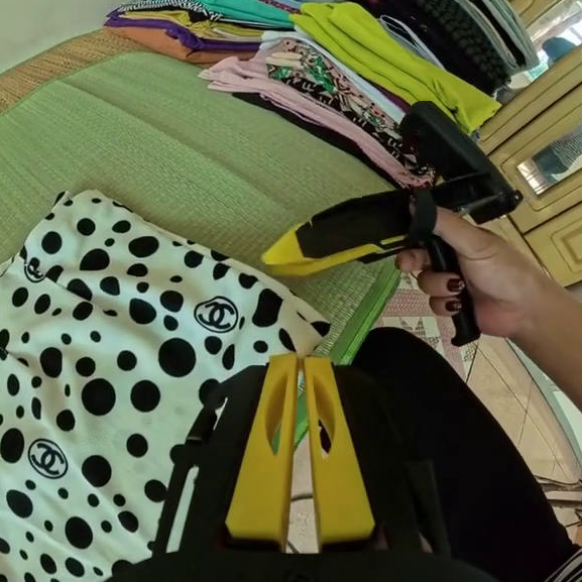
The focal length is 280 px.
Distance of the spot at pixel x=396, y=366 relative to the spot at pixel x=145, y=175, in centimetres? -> I'd say 35.9 centimetres.
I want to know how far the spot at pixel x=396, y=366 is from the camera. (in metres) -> It's about 0.258 metres away.
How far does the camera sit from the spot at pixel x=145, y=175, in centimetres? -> About 31.7 centimetres.
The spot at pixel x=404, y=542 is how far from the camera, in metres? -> 0.043 metres.
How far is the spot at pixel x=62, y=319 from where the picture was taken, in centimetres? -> I'd say 20.8 centimetres.
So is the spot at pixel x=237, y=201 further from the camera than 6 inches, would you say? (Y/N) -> Y.
